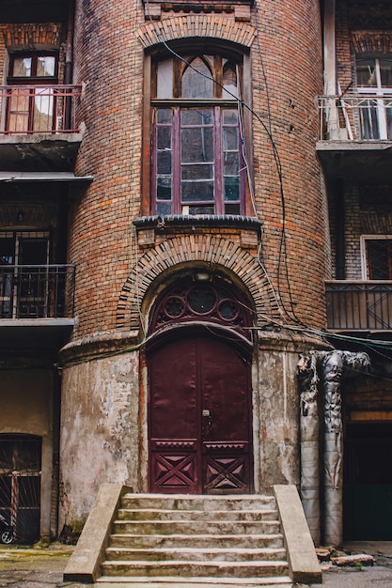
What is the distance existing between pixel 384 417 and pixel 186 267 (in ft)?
16.3

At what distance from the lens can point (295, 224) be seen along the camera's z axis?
11836mm

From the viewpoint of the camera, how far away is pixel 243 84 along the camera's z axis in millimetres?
12320

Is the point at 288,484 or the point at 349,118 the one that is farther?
the point at 349,118

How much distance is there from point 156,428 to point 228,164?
4.80 metres

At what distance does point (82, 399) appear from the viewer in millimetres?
11273

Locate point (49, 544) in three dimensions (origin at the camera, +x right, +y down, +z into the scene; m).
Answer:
(-2.55, 4.35, 11.63)

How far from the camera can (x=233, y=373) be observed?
11141 millimetres

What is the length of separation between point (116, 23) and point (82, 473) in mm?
8151

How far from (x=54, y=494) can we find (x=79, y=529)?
1.79 m

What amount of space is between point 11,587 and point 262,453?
4300 millimetres

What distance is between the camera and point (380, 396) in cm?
1294

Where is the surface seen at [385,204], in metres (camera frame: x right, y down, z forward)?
(3.95, -1.87, 13.94)

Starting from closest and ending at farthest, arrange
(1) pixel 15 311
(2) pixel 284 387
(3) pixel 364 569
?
(3) pixel 364 569
(2) pixel 284 387
(1) pixel 15 311

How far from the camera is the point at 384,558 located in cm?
1035

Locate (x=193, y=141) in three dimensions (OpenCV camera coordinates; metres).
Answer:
(-0.05, -2.75, 12.08)

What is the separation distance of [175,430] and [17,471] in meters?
3.68

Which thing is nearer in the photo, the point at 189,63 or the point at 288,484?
the point at 288,484

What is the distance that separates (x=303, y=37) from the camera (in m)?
12.9

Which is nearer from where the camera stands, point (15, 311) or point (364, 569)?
point (364, 569)

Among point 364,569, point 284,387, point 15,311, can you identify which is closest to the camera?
point 364,569

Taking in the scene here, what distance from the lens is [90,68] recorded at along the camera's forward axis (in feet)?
41.8

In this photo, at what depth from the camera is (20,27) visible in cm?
1438
